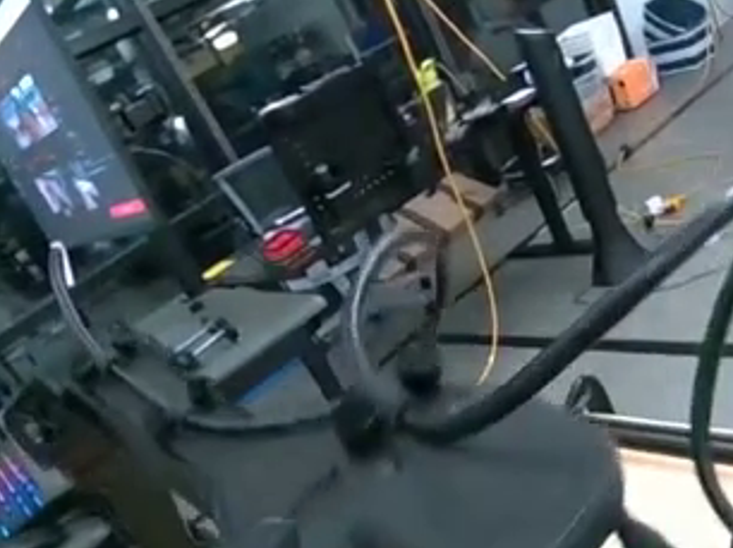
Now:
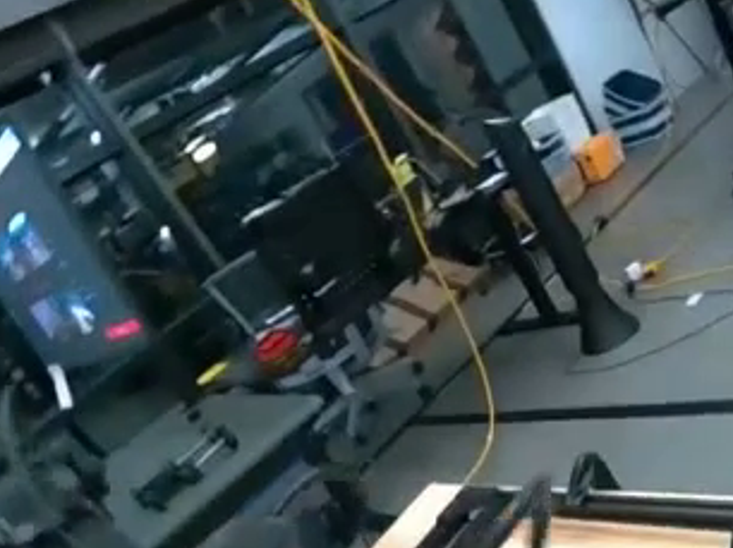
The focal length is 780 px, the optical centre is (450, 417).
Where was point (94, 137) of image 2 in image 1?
[111, 13]
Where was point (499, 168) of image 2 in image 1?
[528, 83]
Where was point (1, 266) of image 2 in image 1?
[6, 133]
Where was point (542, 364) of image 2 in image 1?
[552, 291]
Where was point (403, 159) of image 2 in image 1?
[430, 64]
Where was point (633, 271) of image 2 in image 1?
[654, 205]
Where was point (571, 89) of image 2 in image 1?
[611, 7]
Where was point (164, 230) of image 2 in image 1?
[178, 120]
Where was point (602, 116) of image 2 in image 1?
[640, 39]
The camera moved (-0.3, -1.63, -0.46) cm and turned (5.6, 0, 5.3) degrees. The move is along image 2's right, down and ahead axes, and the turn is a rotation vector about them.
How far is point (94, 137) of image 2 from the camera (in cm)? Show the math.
In image 1: (111, 13)
Lens distortion: small
Without the rotation = (111, 13) rotated by (-5.6, 0, -5.3) degrees = (94, 136)
Disparity in y = 136 - 137 = -1 px, too small to triangulate
Estimated depth ≈ 390.3 cm
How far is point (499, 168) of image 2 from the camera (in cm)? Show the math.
In image 1: (528, 83)
Lens distortion: small
Without the rotation = (528, 83) rotated by (-5.6, 0, -5.3) degrees = (499, 164)
Disparity in y = 164 - 168 = -4 px, too small to triangulate
Estimated depth ≈ 325.6 cm
